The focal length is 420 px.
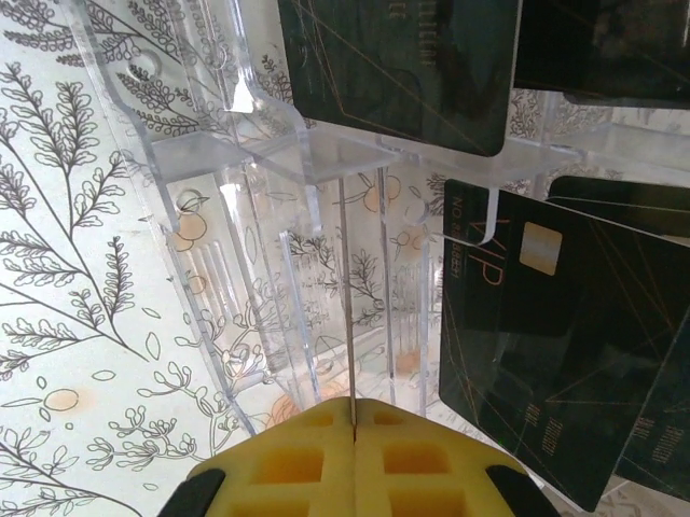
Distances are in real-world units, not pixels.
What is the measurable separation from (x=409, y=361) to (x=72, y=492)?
146 mm

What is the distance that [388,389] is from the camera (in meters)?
0.212

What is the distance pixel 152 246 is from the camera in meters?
0.123

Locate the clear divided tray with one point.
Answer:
(237,139)

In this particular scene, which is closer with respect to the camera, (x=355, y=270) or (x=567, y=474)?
(x=567, y=474)

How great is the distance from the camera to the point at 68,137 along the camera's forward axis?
10.1 cm

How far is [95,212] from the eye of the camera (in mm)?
112

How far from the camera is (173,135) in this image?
4.41 inches

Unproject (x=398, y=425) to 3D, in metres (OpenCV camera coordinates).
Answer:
(0.009, 0.031, 0.076)

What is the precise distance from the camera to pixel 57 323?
0.120 metres

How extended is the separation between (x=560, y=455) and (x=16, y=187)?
0.152m

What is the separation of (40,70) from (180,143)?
33 millimetres

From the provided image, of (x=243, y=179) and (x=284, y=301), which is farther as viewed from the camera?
(x=284, y=301)

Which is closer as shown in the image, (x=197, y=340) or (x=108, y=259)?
(x=108, y=259)

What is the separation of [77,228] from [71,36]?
0.047 m

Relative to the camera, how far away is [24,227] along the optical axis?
10.5 centimetres

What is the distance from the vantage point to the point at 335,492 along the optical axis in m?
0.058

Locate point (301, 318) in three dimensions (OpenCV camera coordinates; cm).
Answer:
(-1.8, 2.3, 16.3)
